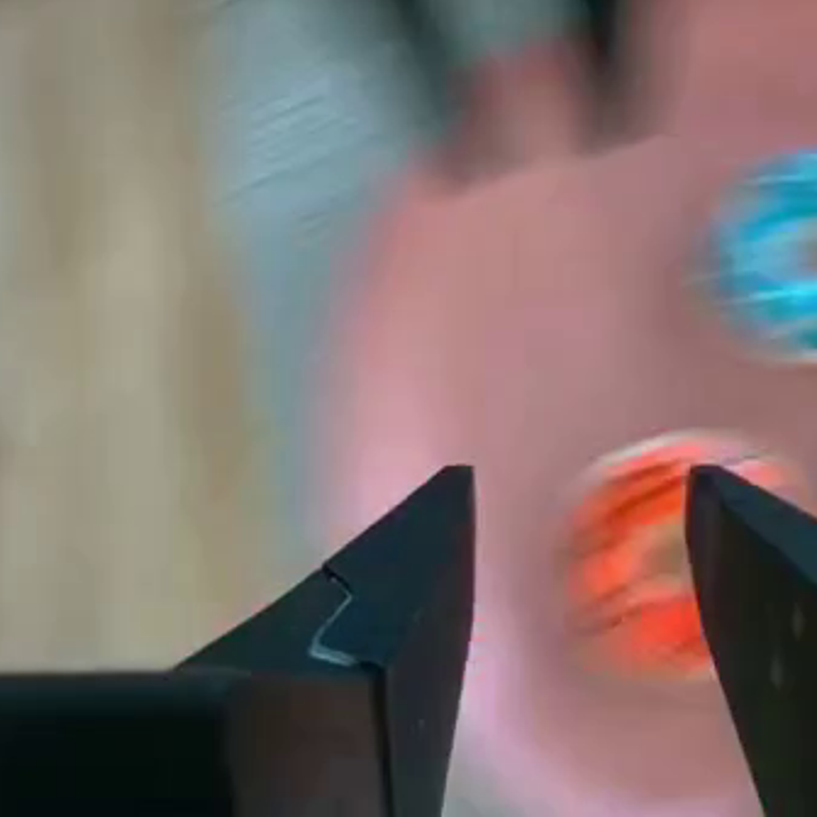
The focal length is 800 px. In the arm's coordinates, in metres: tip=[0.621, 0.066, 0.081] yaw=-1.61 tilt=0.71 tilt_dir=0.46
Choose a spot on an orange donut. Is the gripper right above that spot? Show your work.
Orange donut: pixel (645, 547)
Going straight down, the gripper lands at: (677, 534)
Error right in the image ≈ -0.007 m
Error up in the image ≈ -0.002 m
Image right, in the arm's axes = (cos(yaw), sin(yaw)) = (cos(-1.61), sin(-1.61)) = (-0.039, -0.999)
Image up, in the arm's axes = (-sin(yaw), cos(yaw)) = (0.999, -0.039)
Move = error right × image right + error up × image up = -0.007 × (-0.039, -0.999) + (-0.002) × (0.999, -0.039) = (-0.002, 0.007) m
Target = tip + move = (0.621, 0.066) + (-0.002, 0.007) = (0.619, 0.073) m
Length of the move = √((-0.002)² + 0.007²) = 0.007 m
Lined up (within 0.02 m)? 0.007 < 0.02, so yes
